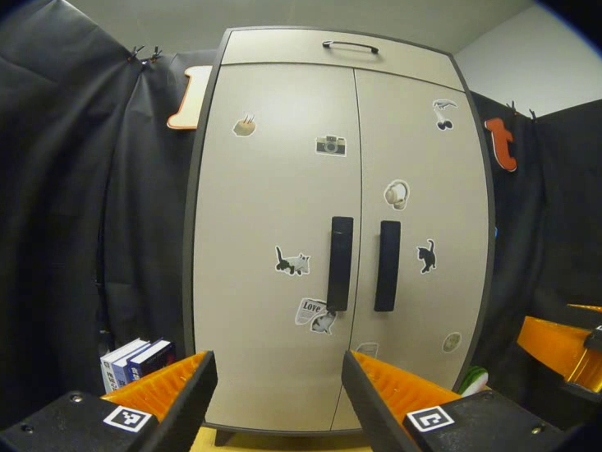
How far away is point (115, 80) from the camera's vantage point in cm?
57.7

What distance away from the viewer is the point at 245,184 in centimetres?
36.2

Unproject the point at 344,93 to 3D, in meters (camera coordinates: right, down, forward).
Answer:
(0.077, -0.252, 0.385)

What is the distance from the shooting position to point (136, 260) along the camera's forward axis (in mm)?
666

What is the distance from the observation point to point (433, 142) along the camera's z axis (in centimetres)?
38.7

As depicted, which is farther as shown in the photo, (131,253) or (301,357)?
(131,253)

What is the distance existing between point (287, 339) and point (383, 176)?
0.308 metres

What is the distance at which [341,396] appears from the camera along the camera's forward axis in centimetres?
34.6

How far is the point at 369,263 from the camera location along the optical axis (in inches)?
14.19

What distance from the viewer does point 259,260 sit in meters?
0.354

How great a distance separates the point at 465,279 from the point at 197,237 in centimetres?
43.2

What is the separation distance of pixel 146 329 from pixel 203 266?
1.809 feet

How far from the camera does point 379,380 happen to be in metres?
0.105

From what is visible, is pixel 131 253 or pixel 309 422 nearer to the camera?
pixel 309 422

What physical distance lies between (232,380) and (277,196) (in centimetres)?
33.2

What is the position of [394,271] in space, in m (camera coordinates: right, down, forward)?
(0.131, 0.070, 0.343)

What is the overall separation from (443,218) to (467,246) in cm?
7.4

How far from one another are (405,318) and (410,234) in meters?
0.145

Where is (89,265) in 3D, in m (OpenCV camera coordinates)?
(-0.597, 0.121, 0.561)

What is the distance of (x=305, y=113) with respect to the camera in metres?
0.377

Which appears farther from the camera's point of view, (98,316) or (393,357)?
(98,316)
